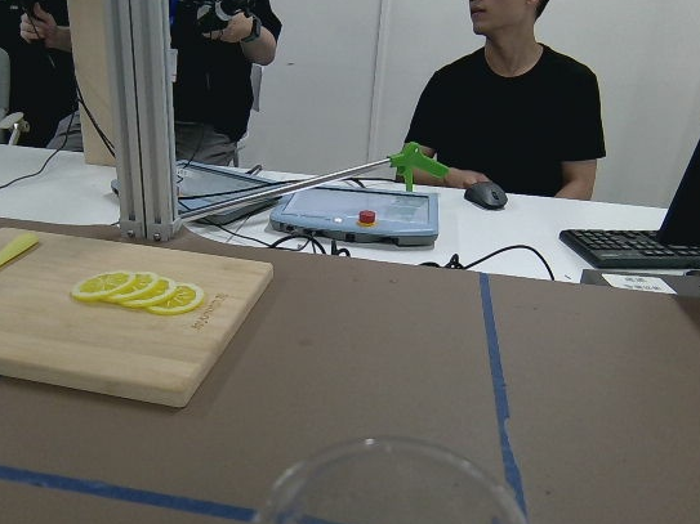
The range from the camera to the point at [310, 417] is 44 centimeters.
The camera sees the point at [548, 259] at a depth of 102 centimeters.
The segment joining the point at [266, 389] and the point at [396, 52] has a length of 219 centimeters.
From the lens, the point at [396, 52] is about 242 centimeters away.
